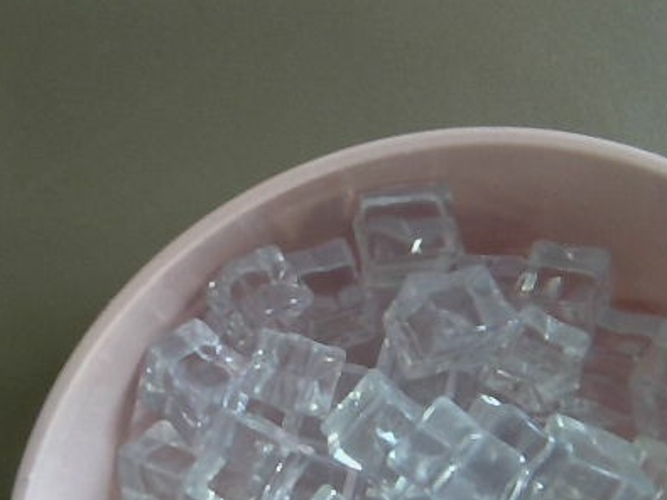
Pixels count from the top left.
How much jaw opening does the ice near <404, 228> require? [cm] The width of the ice near <404, 228> is 2.4 cm.
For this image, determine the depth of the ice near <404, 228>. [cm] The distance from the camera to the ice near <404, 228> comes out to 18.9 cm.
